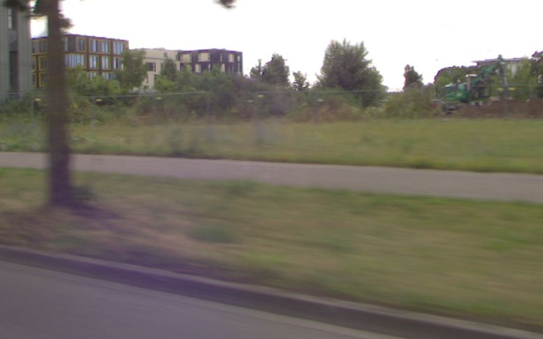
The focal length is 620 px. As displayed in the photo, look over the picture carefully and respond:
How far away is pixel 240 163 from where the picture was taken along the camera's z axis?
13.6 meters

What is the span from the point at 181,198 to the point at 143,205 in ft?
2.31

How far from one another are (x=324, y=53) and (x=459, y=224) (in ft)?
233

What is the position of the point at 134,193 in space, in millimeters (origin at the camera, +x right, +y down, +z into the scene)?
(-2238, 368, 9981)

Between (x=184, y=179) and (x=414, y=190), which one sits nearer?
(x=414, y=190)

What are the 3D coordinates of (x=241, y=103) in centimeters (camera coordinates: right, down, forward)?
(-200, -415, 3996)

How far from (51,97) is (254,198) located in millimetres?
3398

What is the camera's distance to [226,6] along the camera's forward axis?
672 cm

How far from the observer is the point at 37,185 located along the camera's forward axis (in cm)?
1076

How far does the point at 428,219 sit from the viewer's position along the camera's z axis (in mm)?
7930

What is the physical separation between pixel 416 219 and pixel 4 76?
39048mm

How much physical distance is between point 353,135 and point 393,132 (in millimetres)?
3005

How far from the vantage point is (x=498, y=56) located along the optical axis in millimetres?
43660

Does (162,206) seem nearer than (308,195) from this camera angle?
Yes

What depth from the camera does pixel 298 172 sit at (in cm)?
1199

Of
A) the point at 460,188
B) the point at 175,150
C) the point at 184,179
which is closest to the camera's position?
the point at 460,188

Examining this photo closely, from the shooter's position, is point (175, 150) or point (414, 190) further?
point (175, 150)

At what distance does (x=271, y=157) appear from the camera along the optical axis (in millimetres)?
13811

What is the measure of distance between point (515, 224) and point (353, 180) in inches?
146

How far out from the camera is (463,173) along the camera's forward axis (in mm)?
11509

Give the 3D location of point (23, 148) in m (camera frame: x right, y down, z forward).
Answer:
(-7.30, -0.57, 17.65)

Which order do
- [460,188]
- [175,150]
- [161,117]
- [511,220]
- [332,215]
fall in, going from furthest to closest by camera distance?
[161,117], [175,150], [460,188], [332,215], [511,220]

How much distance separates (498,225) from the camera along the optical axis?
25.0ft
